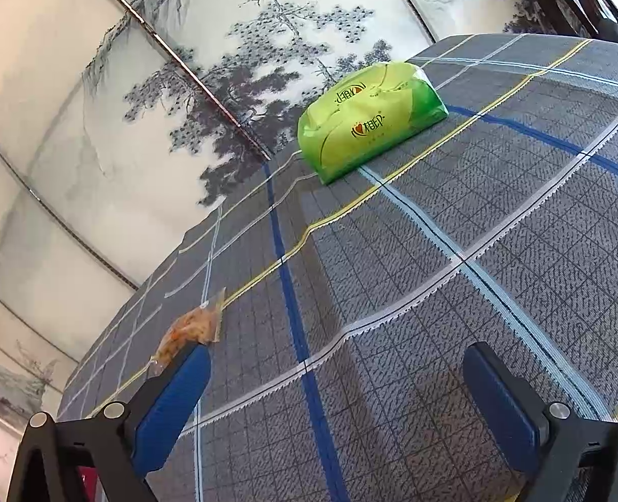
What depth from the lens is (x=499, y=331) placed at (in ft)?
0.35

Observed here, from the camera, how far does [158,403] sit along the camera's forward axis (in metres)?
0.07

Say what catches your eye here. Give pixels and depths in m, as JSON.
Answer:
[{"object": "green tissue pack", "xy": [369, 120], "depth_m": 0.246}]

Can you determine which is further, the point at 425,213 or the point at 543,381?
the point at 425,213

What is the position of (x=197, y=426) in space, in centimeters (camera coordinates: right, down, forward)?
(-8.4, 12.7, 19.1)

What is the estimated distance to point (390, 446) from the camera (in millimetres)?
104

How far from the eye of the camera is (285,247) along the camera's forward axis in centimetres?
26.9

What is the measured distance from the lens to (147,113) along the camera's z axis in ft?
1.77

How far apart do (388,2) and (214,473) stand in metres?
0.83

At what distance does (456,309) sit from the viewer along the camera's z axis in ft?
0.42

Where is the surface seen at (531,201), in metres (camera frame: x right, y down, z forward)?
(0.118, -0.027, 0.134)

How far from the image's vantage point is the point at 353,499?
98 mm

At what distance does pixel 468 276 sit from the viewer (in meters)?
0.14

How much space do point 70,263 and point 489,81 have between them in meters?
0.97

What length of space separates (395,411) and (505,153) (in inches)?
6.70

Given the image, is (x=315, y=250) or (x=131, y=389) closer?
(x=315, y=250)

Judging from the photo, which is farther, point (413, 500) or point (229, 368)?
point (229, 368)

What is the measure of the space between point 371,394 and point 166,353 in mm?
212
